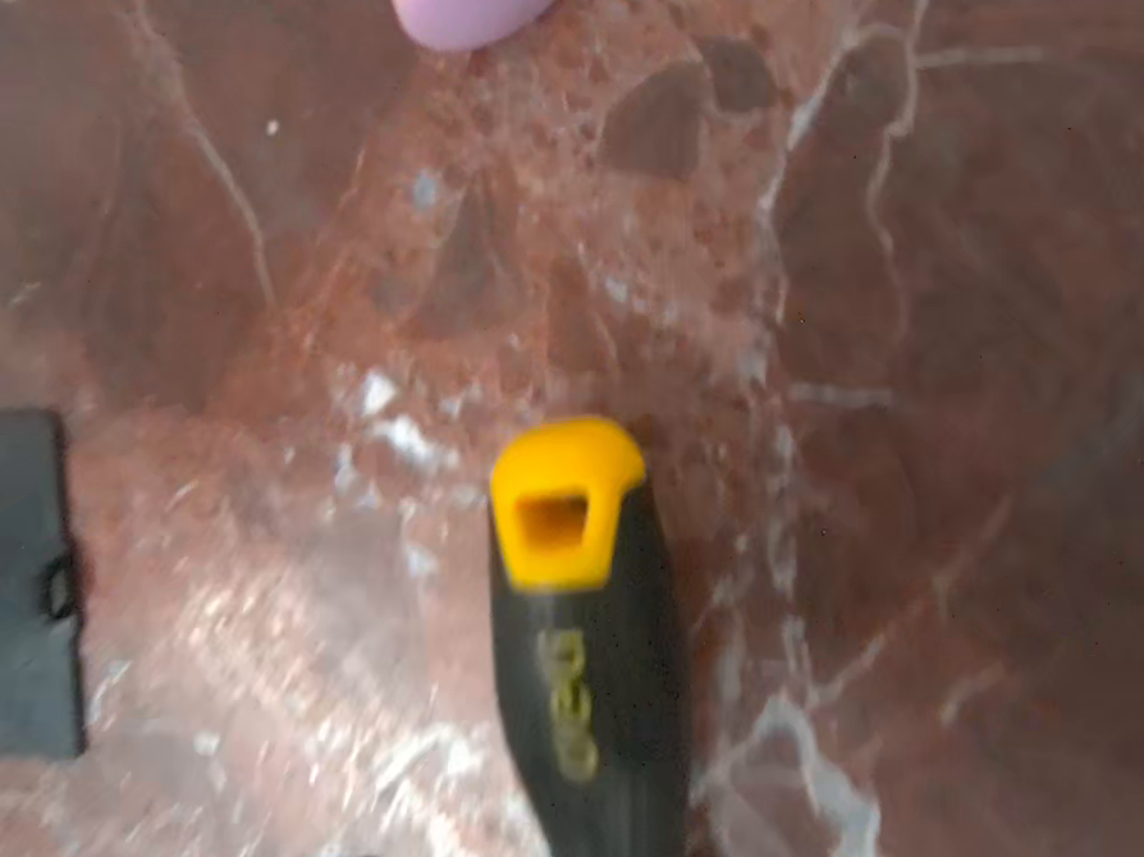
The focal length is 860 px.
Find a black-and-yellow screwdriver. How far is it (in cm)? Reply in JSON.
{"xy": [586, 673], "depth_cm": 10.6}
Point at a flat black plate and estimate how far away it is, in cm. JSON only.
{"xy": [24, 587], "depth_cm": 15.1}
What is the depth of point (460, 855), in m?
0.139
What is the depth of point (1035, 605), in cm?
11.9
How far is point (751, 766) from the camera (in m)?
0.128
